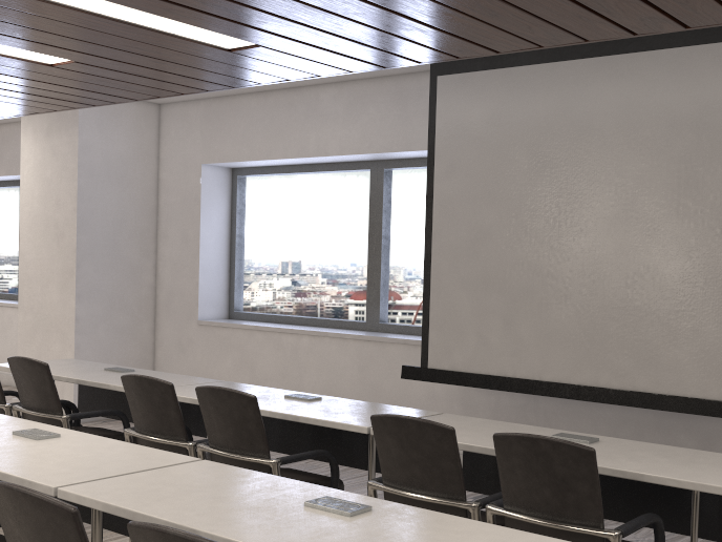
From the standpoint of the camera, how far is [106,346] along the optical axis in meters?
8.53

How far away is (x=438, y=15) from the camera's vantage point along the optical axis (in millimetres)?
3686

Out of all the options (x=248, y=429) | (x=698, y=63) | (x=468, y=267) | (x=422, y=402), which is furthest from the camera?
(x=422, y=402)

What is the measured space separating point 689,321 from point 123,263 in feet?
17.7

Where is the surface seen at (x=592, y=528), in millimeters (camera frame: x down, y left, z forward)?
(837, -751, 2972)

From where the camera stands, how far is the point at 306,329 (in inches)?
307

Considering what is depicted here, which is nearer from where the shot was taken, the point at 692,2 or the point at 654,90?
the point at 692,2

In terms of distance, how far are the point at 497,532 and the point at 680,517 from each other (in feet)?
5.11

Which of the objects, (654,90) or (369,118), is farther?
(369,118)

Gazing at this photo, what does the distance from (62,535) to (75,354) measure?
6431 millimetres

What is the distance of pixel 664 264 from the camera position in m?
5.14

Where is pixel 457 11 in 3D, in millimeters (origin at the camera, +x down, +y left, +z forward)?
(-1005, -373, 3626)

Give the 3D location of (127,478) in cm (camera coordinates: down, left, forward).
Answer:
(65, 73, 294)

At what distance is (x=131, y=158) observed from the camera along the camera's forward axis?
8.70 metres

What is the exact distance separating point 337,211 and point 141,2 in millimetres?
4479

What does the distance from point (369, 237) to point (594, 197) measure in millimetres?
2692

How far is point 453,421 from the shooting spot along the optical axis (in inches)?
164

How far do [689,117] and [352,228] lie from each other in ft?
11.4

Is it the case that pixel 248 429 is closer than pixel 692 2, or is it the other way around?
pixel 692 2

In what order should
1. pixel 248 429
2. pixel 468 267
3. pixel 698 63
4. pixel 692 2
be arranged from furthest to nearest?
1. pixel 468 267
2. pixel 698 63
3. pixel 248 429
4. pixel 692 2

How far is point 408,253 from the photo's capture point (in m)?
7.58

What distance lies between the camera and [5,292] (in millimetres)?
11407

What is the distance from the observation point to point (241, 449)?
13.2 feet
